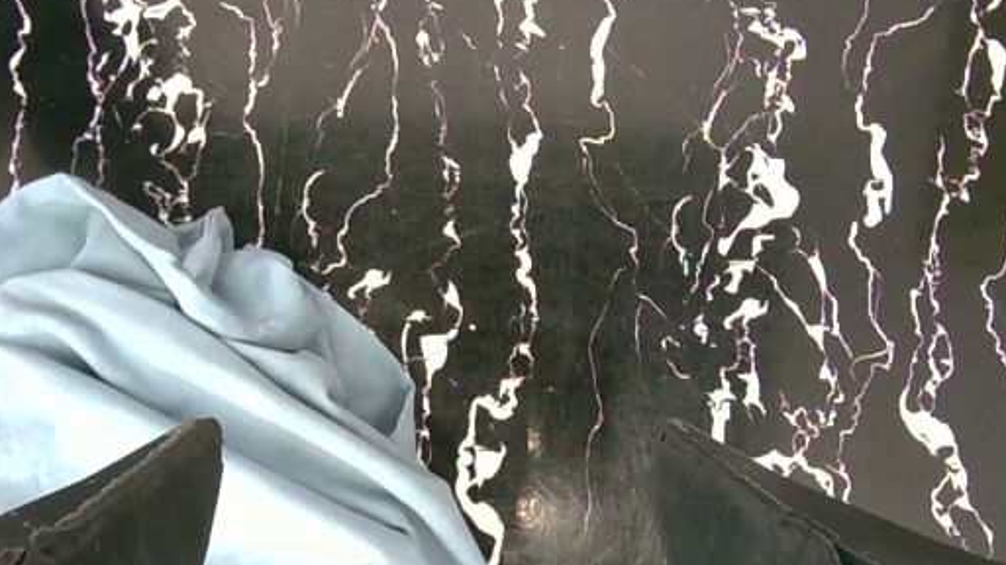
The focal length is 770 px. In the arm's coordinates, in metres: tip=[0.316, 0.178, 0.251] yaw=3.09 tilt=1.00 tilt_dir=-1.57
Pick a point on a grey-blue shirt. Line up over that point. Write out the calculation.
Grey-blue shirt: at (334, 469)
Going straight down, the gripper lands at: (481, 437)
Offset right in the picture ≈ -0.058 m
Offset up in the picture ≈ -0.013 m
Picture right, in the arm's axes = (cos(yaw), sin(yaw)) = (cos(3.09), sin(3.09)) = (-0.999, 0.052)
Picture up, in the arm's axes = (-sin(yaw), cos(yaw)) = (-0.052, -0.999)
Move = offset right * picture right + offset up * picture up = -0.058 * (-0.999, 0.052) + (-0.013) * (-0.052, -0.999) = (0.059, 0.010) m
Target = tip + move = (0.316, 0.178) + (0.059, 0.010) = (0.375, 0.188) m
Distance to move = sqrt(0.059^2 + 0.010^2) = 0.060 m
Lined up before the move (within 0.02 m)? 0.060 >= 0.02, so no
